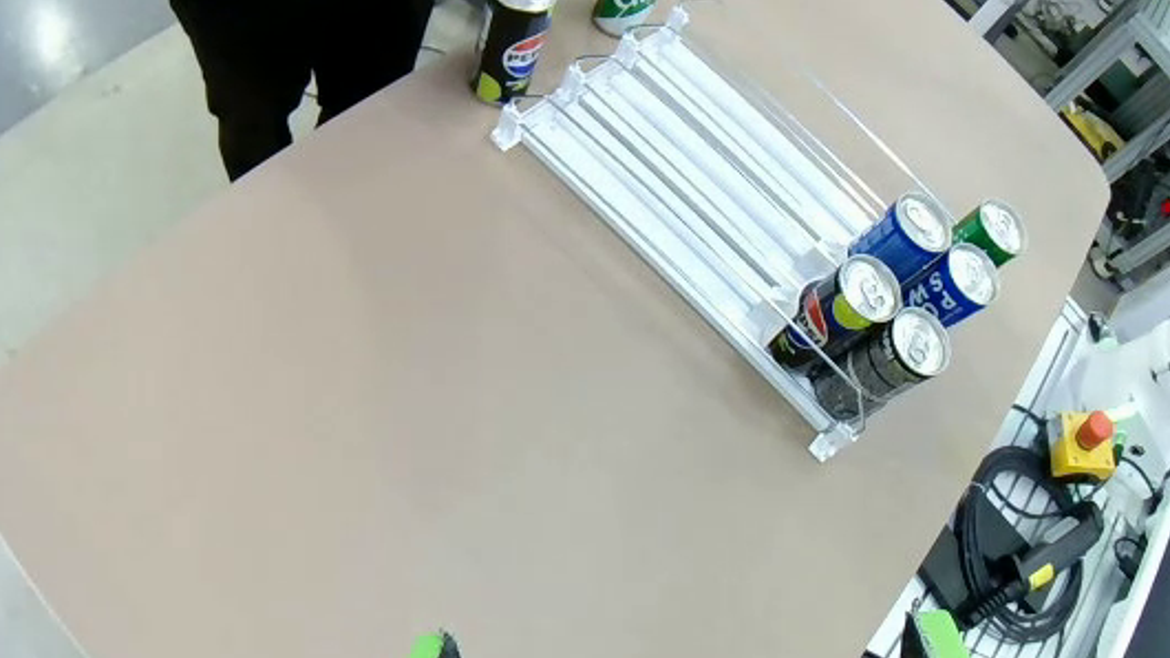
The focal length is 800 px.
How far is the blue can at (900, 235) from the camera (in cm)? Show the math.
True span: about 4.7 cm
Opposite edges: (883, 219), (929, 264)
Span in pixels = sqrt((929 - 883)^2 + (264 - 219)^2) = 64 px
Distance from the camera = focal length * true span / span in pixels = 800 * 4.7 / 64 = 58.8 cm
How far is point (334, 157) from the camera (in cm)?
57.6
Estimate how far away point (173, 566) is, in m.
0.453
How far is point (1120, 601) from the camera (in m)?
0.849
